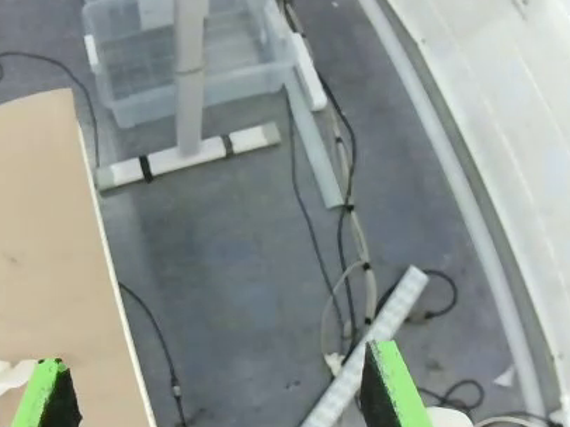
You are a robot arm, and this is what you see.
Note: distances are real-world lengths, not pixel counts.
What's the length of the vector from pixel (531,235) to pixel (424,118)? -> roughly 54 cm
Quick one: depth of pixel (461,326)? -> roughly 142 cm
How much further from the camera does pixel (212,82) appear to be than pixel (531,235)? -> roughly 22 cm
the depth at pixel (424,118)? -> roughly 162 cm
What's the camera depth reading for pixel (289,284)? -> roughly 143 cm
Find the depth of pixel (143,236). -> roughly 141 cm
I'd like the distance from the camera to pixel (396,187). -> roughly 154 cm
